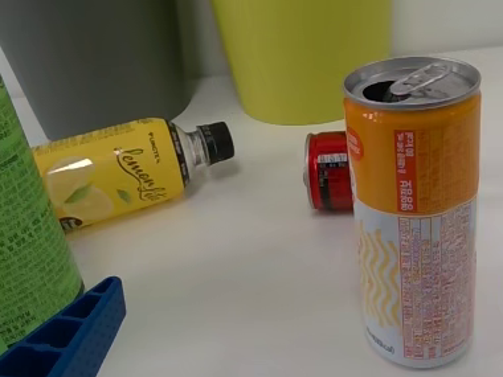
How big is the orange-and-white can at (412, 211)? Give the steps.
Physical span ≈ 13.8 cm
Edges: (412, 57), (412, 365)
Span in pixels = 365 - 57 = 308 px
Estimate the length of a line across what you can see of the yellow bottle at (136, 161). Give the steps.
Physical span ≈ 6.1 cm
Edges: (125, 123), (149, 205)
Span in pixels = √((149 - 125)² + (205 - 123)²) = 85 px
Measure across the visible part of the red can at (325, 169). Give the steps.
Physical span ≈ 5.1 cm
Edges: (322, 132), (330, 209)
Span in pixels = √((330 - 322)² + (209 - 132)²) = 77 px
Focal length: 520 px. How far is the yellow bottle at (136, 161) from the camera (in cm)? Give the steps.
Depth = focal length × physical span / span in pixels = 520 × 6.1 / 85 = 37.3 cm
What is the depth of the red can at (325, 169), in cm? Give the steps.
Depth = focal length × physical span / span in pixels = 520 × 5.1 / 77 = 34.4 cm
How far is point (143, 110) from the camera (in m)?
0.52
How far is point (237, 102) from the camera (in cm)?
56.5
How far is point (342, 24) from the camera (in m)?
0.45
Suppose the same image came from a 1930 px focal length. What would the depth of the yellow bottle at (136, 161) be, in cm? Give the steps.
Depth = focal length × physical span / span in pixels = 1930 × 6.1 / 85 = 138.5 cm
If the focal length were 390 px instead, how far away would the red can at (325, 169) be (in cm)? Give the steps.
Depth = focal length × physical span / span in pixels = 390 × 5.1 / 77 = 25.8 cm
